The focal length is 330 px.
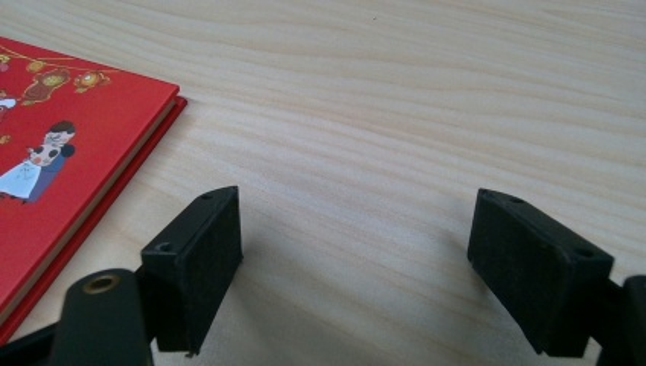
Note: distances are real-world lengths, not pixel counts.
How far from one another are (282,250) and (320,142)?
44mm

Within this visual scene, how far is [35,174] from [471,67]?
17.0 centimetres

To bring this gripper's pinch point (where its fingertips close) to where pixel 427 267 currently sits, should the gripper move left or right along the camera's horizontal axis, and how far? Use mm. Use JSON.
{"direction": "right", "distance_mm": 23}

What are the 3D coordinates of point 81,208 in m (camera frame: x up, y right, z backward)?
(-0.008, -0.073, -0.100)

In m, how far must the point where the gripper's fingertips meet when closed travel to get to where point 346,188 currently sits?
0.005

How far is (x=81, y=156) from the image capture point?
10.8cm

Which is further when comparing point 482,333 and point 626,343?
point 482,333

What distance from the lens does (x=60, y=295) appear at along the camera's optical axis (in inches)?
3.81

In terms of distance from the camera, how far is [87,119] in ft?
0.380

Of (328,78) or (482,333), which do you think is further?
(328,78)

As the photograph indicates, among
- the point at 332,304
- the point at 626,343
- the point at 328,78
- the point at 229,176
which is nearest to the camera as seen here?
the point at 626,343

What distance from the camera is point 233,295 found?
0.318 ft

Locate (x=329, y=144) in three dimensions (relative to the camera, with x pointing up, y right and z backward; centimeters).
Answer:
(1.5, 0.3, -12.5)

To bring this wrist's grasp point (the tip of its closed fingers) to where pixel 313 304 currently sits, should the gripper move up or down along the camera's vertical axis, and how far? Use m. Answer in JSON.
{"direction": "down", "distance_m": 0.029}

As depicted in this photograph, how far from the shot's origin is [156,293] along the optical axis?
6.0 cm

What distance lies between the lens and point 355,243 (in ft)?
0.345

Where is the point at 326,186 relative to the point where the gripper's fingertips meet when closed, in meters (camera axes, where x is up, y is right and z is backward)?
(0.005, -0.007, -0.003)

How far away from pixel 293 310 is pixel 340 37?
0.123 meters

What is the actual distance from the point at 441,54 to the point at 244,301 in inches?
5.22

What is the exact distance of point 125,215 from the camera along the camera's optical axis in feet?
0.360

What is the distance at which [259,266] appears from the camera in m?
0.101

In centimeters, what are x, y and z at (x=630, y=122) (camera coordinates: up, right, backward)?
(2.4, 12.2, -13.1)

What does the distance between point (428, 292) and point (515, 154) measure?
0.210ft

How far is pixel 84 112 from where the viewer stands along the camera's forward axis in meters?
0.118

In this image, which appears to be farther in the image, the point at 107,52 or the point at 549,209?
the point at 107,52

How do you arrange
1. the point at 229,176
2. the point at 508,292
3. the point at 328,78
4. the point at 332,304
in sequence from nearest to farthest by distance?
the point at 508,292, the point at 332,304, the point at 229,176, the point at 328,78

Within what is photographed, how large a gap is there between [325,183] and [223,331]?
0.183 ft
